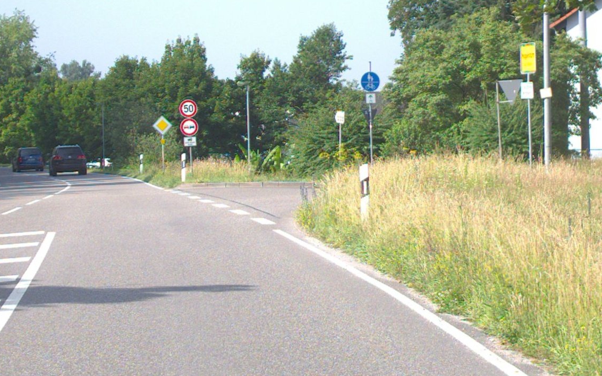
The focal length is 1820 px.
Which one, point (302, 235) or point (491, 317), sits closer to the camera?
point (491, 317)

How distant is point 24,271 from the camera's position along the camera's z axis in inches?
713

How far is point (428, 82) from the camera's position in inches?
2591

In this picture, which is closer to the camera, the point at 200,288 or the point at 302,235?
the point at 200,288

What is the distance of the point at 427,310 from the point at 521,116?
150 ft

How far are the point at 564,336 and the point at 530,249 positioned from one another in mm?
2453

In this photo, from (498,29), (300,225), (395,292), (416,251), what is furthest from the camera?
(498,29)

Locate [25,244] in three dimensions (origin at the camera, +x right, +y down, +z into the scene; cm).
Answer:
(-338, 68, 2233)

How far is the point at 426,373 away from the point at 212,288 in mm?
5648

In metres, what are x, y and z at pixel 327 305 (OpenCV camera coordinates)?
(0.21, 0.96, 14.95)

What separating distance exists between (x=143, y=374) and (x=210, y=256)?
9973 millimetres

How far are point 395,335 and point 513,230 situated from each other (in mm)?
2698

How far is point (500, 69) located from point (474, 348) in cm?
5066

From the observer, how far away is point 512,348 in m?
12.1

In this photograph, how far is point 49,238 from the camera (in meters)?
23.7

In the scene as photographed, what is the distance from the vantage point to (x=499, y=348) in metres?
12.2

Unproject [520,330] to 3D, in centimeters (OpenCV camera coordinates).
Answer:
(158, 102, 1307)

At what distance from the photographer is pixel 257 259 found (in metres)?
20.1

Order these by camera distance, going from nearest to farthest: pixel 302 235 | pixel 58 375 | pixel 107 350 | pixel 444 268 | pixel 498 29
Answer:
pixel 58 375 → pixel 107 350 → pixel 444 268 → pixel 302 235 → pixel 498 29

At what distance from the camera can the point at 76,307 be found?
14625 mm

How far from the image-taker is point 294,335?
12719mm

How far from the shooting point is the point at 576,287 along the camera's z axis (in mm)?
13231

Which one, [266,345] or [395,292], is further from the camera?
[395,292]
